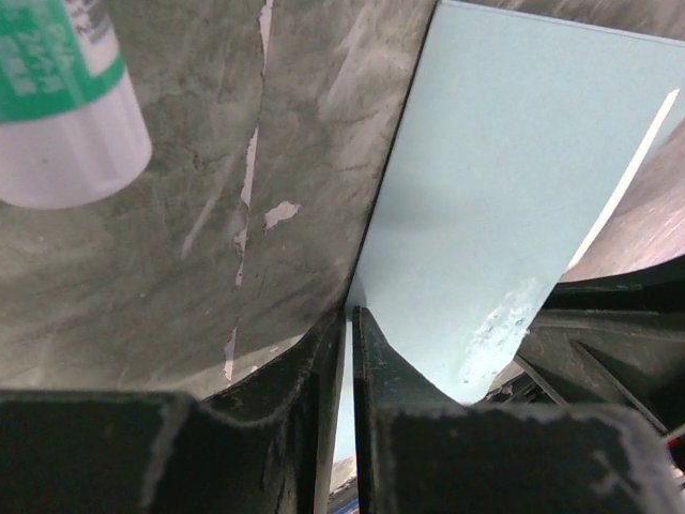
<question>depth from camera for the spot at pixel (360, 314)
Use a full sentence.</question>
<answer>The range from the camera to the spot at pixel (360, 314) is 132 millimeters.</answer>
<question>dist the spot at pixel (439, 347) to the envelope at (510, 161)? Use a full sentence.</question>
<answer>Measured point to point, the spot at pixel (439, 347) and the envelope at (510, 161) are 88 millimeters apart.</answer>
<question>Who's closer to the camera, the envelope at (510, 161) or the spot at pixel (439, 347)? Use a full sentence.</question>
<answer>Out of the envelope at (510, 161) and the spot at pixel (439, 347), closest to the camera is the envelope at (510, 161).</answer>
